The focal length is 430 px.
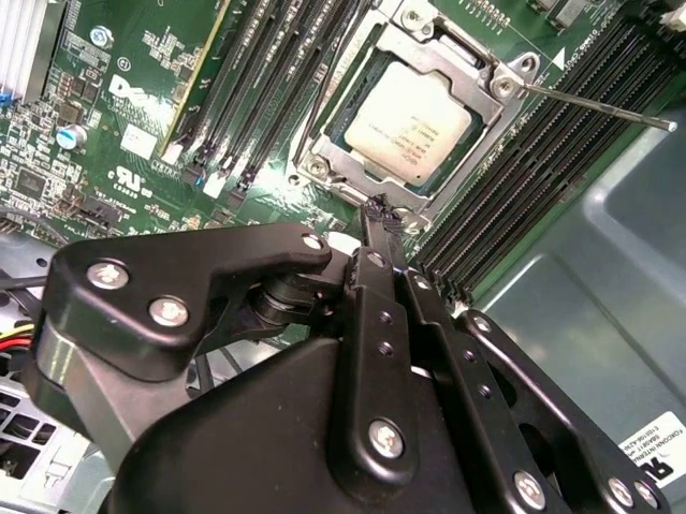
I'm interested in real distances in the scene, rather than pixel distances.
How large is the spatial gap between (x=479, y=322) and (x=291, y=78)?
120mm

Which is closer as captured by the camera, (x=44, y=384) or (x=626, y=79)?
(x=44, y=384)

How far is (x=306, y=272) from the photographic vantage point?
0.11m

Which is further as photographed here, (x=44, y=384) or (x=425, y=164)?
(x=425, y=164)

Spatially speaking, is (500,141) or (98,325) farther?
(500,141)

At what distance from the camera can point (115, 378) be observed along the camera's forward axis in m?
0.07

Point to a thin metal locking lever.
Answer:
(601,109)

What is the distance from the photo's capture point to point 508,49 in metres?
0.17

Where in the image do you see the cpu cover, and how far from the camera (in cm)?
(471, 48), 16.2 cm

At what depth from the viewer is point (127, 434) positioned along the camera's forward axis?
0.06 meters

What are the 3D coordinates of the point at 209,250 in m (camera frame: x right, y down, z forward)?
(-0.028, -0.001, 0.089)

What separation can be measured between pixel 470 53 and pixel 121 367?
0.16 metres

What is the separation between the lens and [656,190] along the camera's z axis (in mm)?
174

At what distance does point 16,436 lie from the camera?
19.7 centimetres

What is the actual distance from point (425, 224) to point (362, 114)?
0.06 metres

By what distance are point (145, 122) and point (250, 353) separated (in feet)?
0.49

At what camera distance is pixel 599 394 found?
150 millimetres

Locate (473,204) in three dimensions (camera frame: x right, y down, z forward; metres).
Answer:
(0.062, -0.025, 0.200)

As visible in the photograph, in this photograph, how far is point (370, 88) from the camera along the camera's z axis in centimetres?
17.1
